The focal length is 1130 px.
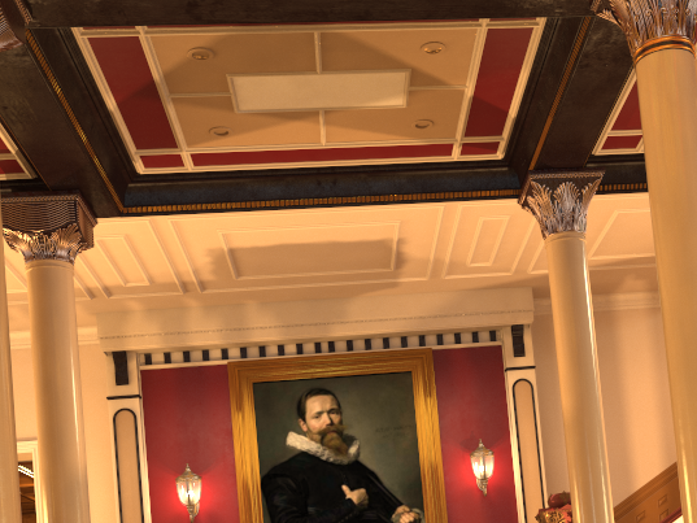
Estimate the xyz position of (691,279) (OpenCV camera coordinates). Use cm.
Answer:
(193, 7, 641)

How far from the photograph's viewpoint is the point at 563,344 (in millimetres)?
9628

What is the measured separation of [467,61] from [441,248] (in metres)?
4.34

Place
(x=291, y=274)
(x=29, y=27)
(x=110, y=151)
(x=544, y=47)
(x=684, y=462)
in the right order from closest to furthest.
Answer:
(x=684, y=462) < (x=29, y=27) < (x=544, y=47) < (x=110, y=151) < (x=291, y=274)

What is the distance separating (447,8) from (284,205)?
333cm

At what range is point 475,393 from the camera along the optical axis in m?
14.4

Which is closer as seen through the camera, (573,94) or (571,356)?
(573,94)

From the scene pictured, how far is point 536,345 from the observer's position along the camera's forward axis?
48.9ft

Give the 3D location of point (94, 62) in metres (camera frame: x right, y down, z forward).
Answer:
(-1.69, -1.26, 8.58)

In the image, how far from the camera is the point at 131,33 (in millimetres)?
8229

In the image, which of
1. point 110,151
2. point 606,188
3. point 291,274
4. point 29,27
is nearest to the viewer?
point 29,27

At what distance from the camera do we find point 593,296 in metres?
15.0

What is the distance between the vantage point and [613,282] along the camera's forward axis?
47.7ft

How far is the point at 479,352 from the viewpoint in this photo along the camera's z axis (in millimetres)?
14623

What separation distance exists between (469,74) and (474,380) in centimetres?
627

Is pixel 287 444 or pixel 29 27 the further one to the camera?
pixel 287 444

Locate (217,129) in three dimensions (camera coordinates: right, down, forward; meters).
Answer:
(-1.01, -0.97, 9.62)

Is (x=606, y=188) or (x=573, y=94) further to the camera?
(x=606, y=188)

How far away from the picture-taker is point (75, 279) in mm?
13095

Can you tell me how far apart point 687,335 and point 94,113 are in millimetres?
4889

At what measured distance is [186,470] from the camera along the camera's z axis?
13894 mm

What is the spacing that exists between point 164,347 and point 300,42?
6618 mm

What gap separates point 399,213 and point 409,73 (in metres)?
3.11
